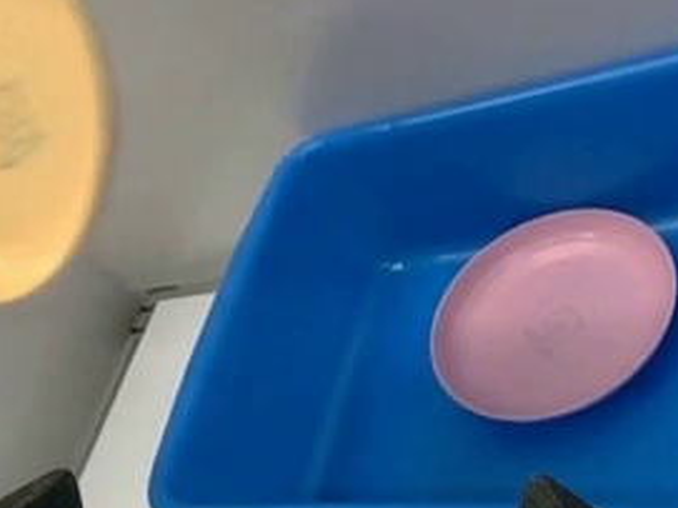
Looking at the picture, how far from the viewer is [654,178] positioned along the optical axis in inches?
30.15

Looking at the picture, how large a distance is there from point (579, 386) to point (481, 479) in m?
0.10

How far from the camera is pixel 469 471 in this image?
0.73 meters

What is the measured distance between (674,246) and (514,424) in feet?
0.61

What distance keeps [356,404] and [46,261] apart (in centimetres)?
37.9

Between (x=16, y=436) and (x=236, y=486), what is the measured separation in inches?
14.64

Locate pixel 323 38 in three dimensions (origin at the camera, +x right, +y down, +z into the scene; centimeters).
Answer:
(-1.2, -16.5, 78.7)

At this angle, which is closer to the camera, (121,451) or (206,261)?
(121,451)

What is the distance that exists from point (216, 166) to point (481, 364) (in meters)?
0.33

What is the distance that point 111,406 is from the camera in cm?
105.2

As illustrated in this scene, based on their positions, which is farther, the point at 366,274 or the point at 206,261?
the point at 206,261

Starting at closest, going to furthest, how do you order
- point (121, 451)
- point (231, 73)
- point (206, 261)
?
point (231, 73), point (121, 451), point (206, 261)

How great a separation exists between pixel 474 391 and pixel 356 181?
0.22 m

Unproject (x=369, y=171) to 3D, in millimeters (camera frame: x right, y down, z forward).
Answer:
(26, -69, 857)

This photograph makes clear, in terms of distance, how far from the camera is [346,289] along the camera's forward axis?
88.9 cm

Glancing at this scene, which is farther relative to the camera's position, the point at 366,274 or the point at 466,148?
the point at 366,274

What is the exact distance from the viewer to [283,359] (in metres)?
0.81

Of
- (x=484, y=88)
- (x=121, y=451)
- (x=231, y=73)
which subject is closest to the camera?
(x=484, y=88)

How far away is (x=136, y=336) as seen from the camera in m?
1.12

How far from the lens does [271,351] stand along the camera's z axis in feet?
2.63

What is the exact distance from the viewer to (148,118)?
918 mm

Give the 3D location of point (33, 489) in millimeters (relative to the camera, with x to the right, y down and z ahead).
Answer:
(-42, 32, 131)

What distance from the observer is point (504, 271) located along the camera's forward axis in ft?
2.71
